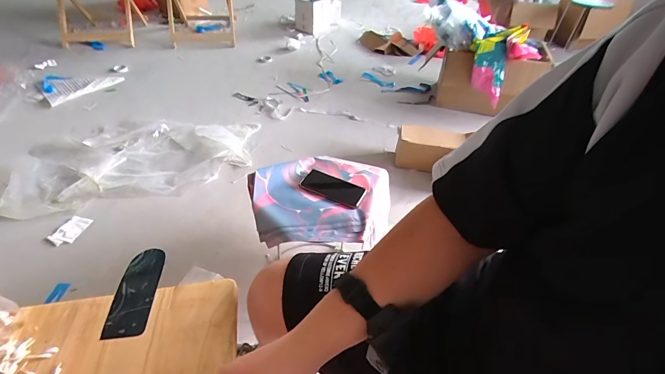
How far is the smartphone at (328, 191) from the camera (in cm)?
87.6
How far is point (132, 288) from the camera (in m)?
0.536
